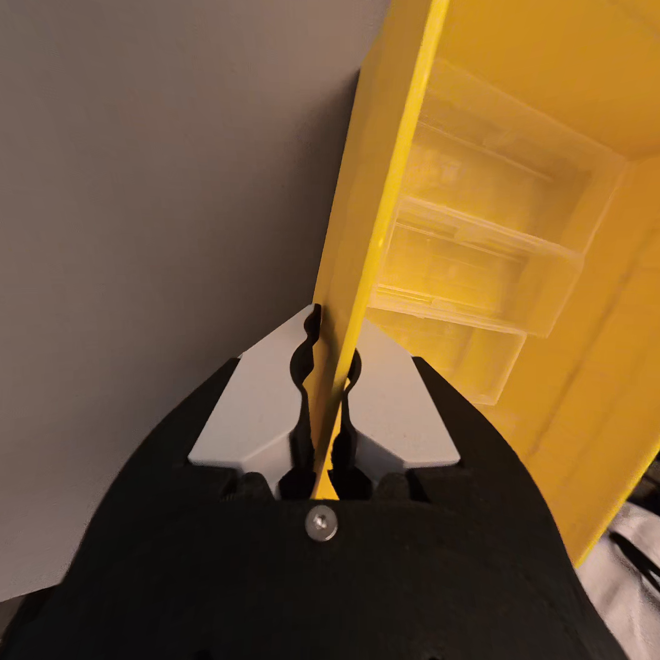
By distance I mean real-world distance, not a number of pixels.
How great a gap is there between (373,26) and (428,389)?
186mm

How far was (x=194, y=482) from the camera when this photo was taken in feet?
0.20

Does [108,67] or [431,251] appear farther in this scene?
[431,251]

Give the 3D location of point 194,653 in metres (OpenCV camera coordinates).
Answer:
(-0.018, 0.044, 0.037)

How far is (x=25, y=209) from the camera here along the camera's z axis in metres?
0.13

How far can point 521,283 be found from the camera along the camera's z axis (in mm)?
212

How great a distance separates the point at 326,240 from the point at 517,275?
0.501 ft

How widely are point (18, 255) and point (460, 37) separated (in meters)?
0.24

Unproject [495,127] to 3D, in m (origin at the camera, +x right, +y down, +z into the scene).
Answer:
(0.099, -0.122, 0.166)

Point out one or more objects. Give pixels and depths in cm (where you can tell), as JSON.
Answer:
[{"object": "yellow plastic drawer", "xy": [557, 89], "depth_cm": 14.2}, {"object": "clear plastic divider box", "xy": [475, 271]}]

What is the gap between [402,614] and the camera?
40mm

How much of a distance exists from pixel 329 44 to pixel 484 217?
0.14 meters

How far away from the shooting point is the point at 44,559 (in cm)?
19.9

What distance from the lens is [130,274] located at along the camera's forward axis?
6.04 inches

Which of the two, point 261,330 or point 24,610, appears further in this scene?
point 24,610

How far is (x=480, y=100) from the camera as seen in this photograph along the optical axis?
6.15 inches

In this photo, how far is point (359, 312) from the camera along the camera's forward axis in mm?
93

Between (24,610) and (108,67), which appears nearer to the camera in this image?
(108,67)
